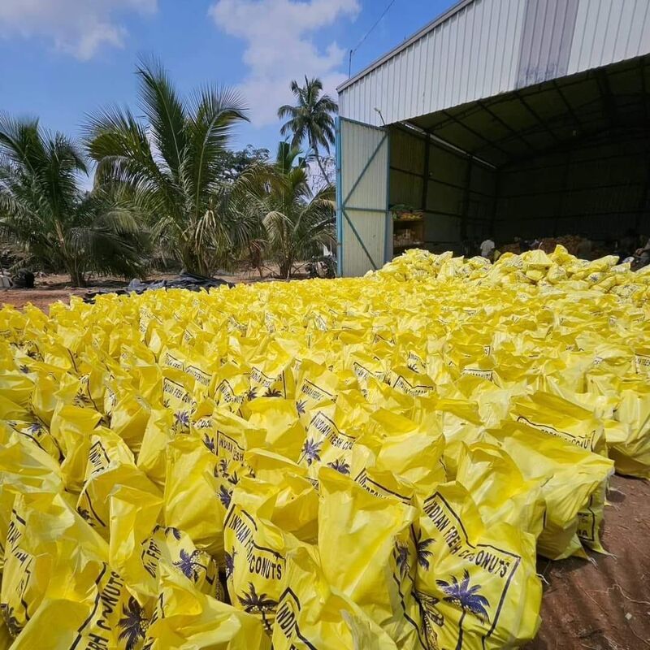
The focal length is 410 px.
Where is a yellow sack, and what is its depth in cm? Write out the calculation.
Pixel: (254, 550)
Opposite edges: (248, 478), (269, 634)
Size in pixels = sqrt((269 - 248)**2 + (634 - 478)**2) = 157 px
Physical size ~ 39.8 cm
Depth = focal length * physical size / size in pixels = 410 * 39.8 / 157 = 103.9 cm
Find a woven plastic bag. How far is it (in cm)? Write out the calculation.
Pixel: (561, 486)
Opposite edges: (523, 422), (596, 549)
Size in pixels = sqrt((596 - 523)**2 + (549 - 422)**2) = 146 px
Physical size ~ 48.5 cm
Depth = focal length * physical size / size in pixels = 410 * 48.5 / 146 = 136.2 cm
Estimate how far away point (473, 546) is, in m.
1.083
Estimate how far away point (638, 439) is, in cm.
176.5
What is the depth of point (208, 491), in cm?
121.8
